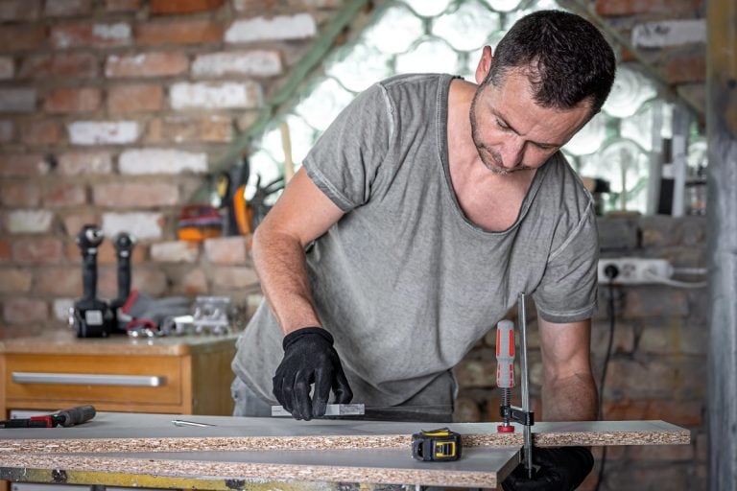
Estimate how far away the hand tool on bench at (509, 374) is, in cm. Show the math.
Opposite edges: (522, 293), (526, 475)
True size ≈ 25.4 cm
Size in the image = √((526 − 522)² + (475 − 293)²) = 182 px
Focal length ≈ 910 px
Depth = focal length × true size ÷ size in the image = 910 × 25.4 ÷ 182 = 127.0 cm
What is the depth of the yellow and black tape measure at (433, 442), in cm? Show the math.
Opposite edges: (411, 444), (462, 444)
True size ≈ 6.3 cm
Size in the image = 462 − 411 = 51 px
Depth = focal length × true size ÷ size in the image = 910 × 6.3 ÷ 51 = 112.4 cm
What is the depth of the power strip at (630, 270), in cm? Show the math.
Opposite edges: (597, 270), (673, 270)
True size ≈ 20.3 cm
Size in the image = 673 − 597 = 76 px
Depth = focal length × true size ÷ size in the image = 910 × 20.3 ÷ 76 = 243.1 cm
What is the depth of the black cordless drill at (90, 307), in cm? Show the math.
Opposite edges: (91, 224), (91, 337)
True size ≈ 30.8 cm
Size in the image = 337 − 224 = 113 px
Depth = focal length × true size ÷ size in the image = 910 × 30.8 ÷ 113 = 248.0 cm
